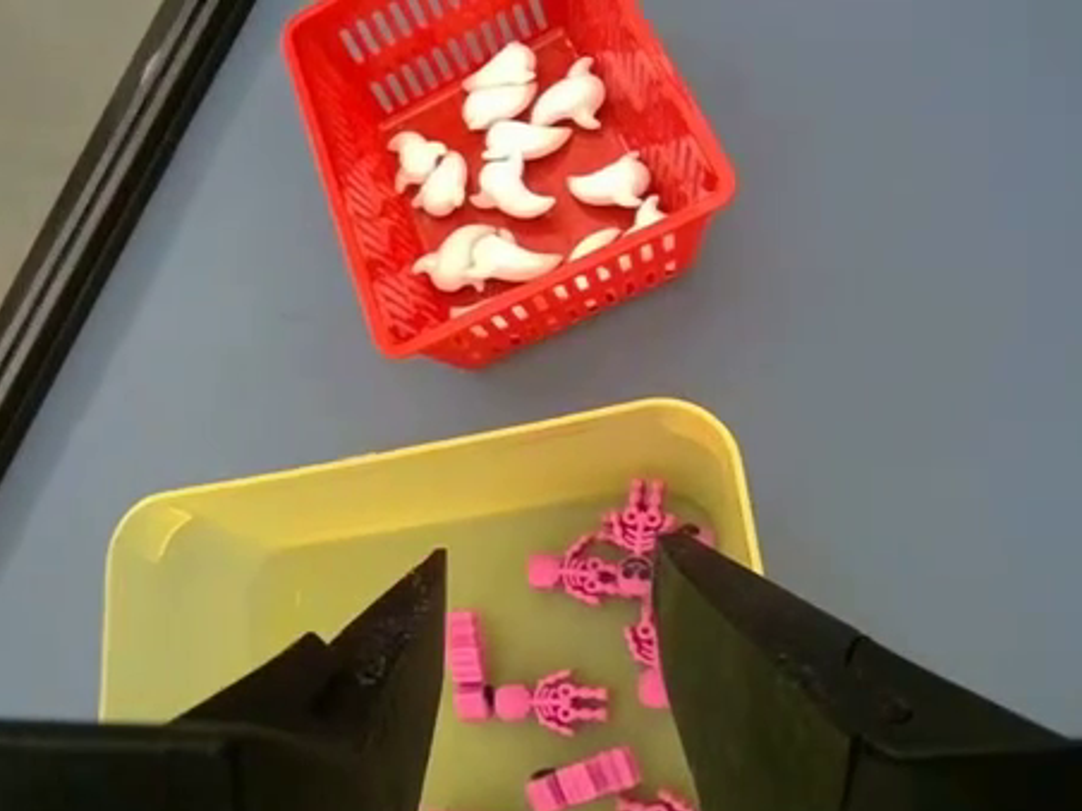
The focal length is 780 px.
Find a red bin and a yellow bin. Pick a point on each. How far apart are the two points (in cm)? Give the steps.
Red bin: at (609, 264), depth ≈ 23.3 cm
Yellow bin: at (262, 563), depth ≈ 28.4 cm
Difference in the image plane ≈ 15.3 cm
Depth difference = 28.4 - 23.3 = 5.1 cm
Distance = √(difference in the image plane² + depth difference²) = √(15.3² + 5.1²) = 16.1 cm
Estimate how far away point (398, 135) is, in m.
0.31
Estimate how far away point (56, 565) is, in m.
0.33
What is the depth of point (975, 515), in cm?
22.0
